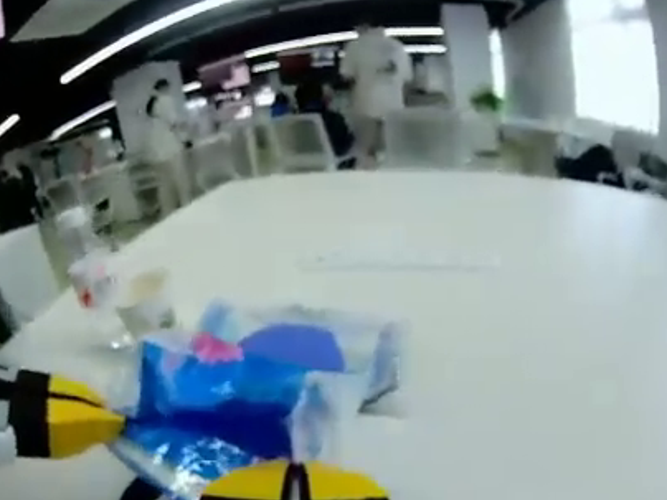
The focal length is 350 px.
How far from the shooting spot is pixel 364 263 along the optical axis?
1.628ft

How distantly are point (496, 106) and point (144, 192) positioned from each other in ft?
12.719

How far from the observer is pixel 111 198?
3575mm

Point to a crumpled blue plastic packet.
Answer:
[223, 393]

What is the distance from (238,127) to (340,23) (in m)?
3.056

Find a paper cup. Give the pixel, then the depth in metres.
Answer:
(141, 302), 0.298 metres

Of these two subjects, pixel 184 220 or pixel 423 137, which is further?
pixel 423 137

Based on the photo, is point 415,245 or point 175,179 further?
point 175,179

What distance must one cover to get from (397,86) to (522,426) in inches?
101.18

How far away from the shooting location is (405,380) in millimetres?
287

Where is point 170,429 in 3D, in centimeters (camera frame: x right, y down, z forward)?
(-8.3, 9.1, 14.8)

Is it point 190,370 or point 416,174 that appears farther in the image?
point 416,174

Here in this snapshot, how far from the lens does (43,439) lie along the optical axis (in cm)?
10.3

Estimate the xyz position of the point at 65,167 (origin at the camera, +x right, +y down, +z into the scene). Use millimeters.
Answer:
(-4259, -1575, 4384)

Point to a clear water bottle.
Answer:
[86, 273]

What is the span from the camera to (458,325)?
0.349 meters

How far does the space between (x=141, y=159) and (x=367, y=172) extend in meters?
3.444

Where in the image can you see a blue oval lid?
(298, 347)

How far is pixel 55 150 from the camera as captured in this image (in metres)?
4.294

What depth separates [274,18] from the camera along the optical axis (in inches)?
183.87

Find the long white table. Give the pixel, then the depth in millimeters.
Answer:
(520,335), 322 millimeters

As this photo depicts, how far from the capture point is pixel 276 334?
341 mm
